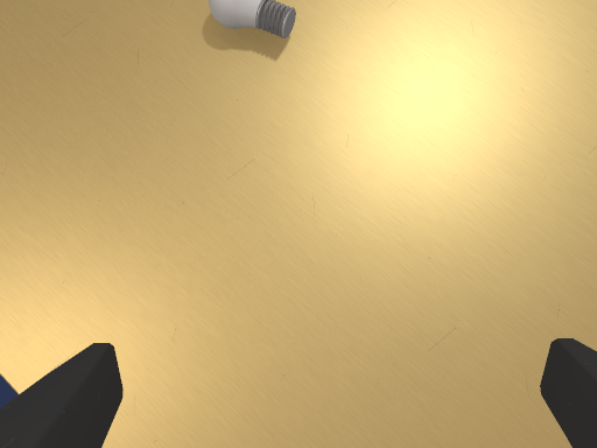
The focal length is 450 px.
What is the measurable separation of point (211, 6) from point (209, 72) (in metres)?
0.054

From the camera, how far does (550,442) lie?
329 mm

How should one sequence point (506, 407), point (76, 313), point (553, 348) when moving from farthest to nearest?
point (76, 313) > point (506, 407) > point (553, 348)

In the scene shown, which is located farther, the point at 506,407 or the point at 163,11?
the point at 163,11

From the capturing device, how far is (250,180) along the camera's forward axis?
1.247 ft

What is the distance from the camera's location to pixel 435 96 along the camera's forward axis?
1.265 ft

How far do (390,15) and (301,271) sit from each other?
24.0 cm

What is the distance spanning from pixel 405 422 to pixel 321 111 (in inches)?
10.12

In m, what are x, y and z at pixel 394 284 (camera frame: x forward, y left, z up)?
(0.357, -0.076, -0.047)

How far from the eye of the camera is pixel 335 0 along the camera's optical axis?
16.09 inches

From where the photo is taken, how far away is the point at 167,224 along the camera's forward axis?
1.236ft

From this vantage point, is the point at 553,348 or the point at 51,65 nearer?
the point at 553,348

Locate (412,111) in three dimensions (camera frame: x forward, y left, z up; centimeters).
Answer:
(38.4, -9.6, 9.5)

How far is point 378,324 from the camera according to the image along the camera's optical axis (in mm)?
352

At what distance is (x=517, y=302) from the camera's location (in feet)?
1.146

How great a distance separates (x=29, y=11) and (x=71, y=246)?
232 millimetres

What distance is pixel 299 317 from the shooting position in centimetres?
35.6
